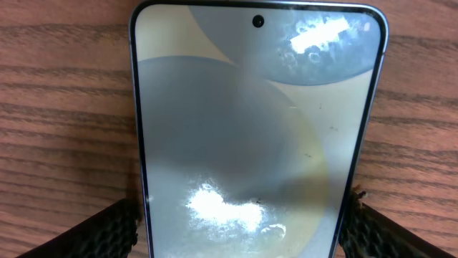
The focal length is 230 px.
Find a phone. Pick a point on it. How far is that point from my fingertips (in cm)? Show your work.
Where the fingertips would meet: at (227, 211), depth ≈ 9.5 cm
Phone: at (256, 71), depth ≈ 7.1 cm
Ahead = object depth - fingertip depth = 7.1 - 9.5 = -2.4 cm
Right of the fingertips ≈ 0.9 cm
Down from the fingertips ≈ -5.1 cm
Straight-line distance = √(ahead² + right² + down²) = √((-2.4)² + 0.9² + (-5.1)²) = 5.7 cm
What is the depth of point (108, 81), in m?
0.08
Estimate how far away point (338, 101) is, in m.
0.07
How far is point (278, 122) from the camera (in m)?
0.08
